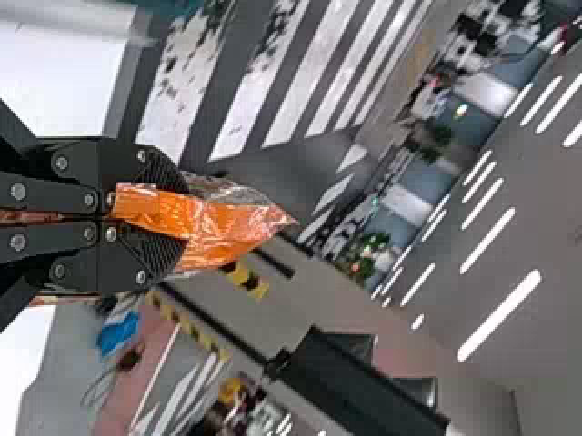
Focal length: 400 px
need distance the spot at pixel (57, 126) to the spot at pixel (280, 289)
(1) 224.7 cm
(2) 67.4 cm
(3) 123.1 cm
1

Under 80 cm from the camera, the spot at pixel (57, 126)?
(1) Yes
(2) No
1

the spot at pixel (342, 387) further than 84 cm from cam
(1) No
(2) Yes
2

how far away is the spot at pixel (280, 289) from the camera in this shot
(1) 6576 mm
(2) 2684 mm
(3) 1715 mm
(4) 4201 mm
2

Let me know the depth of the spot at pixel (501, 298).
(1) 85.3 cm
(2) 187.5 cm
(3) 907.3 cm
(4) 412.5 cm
4

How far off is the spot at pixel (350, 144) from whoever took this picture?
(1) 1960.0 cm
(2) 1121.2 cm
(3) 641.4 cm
3

